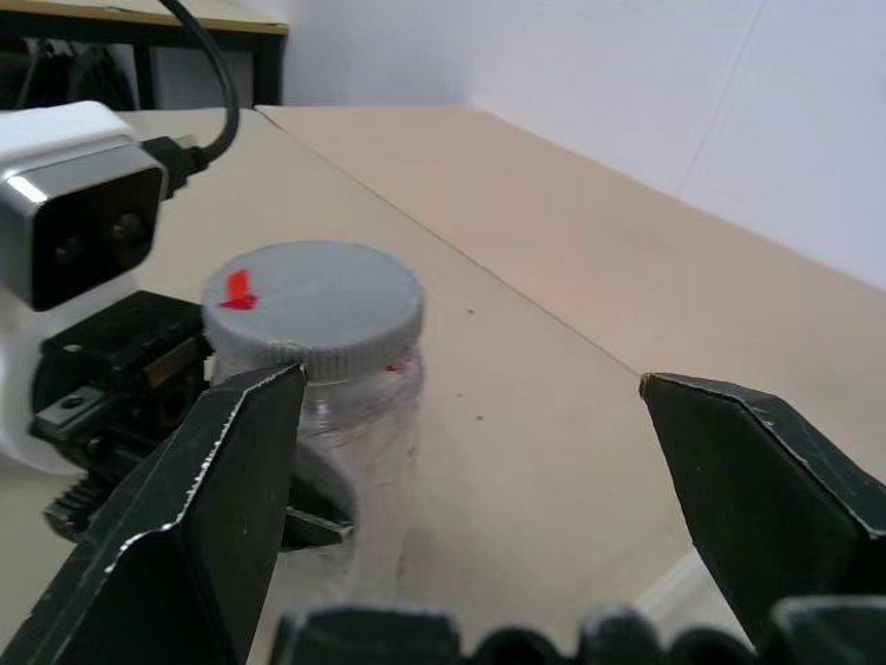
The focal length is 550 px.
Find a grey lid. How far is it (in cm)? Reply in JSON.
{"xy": [339, 305], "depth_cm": 12.2}
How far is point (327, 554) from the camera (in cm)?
13.2
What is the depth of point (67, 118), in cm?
13.9
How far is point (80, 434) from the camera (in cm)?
14.1
